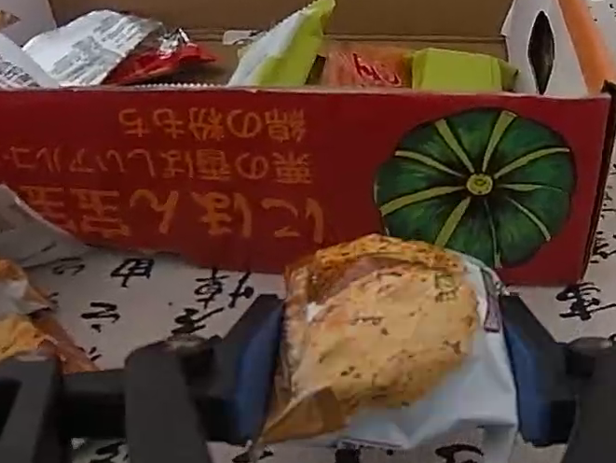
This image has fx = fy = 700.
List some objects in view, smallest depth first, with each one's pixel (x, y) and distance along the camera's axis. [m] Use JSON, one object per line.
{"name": "green snack package", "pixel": [439, 70], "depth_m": 0.307}
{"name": "red snack package", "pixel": [346, 65], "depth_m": 0.319}
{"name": "red snack package", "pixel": [171, 52], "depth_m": 0.365}

